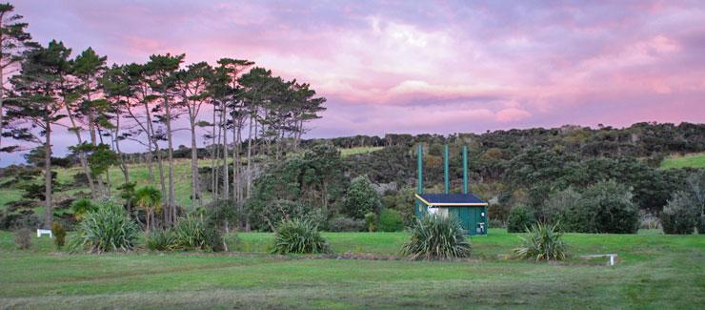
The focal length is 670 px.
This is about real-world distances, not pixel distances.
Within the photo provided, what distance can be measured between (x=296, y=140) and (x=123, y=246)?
47.5m

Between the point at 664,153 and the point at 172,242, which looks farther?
the point at 664,153

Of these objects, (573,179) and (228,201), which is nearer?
(228,201)

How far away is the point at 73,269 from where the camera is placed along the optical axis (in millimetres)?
18594

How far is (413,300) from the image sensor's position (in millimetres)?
11812

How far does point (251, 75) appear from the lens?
180ft

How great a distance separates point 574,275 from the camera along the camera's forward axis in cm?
1606

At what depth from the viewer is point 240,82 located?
180ft

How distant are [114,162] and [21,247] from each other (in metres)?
18.8

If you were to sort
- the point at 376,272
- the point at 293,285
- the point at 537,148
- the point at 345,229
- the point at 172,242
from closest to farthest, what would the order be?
the point at 293,285, the point at 376,272, the point at 172,242, the point at 345,229, the point at 537,148

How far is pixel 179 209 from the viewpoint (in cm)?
5475

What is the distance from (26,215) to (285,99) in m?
24.7

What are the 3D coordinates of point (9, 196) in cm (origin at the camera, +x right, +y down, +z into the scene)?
(-3262, 398, 6319)

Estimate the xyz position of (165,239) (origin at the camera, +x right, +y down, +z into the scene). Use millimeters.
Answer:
(-7105, 3218, 25250)

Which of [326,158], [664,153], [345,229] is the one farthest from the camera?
[664,153]

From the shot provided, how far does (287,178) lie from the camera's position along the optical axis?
50219 millimetres

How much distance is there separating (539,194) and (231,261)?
36.8 m

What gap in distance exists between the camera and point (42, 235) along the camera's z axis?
35.3 metres

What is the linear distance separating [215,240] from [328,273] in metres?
9.59

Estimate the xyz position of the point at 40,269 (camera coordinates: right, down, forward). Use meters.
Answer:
(-8.78, 3.22, 18.72)

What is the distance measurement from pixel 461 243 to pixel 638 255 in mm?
5739

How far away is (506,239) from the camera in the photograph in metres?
26.9

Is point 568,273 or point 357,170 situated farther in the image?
point 357,170
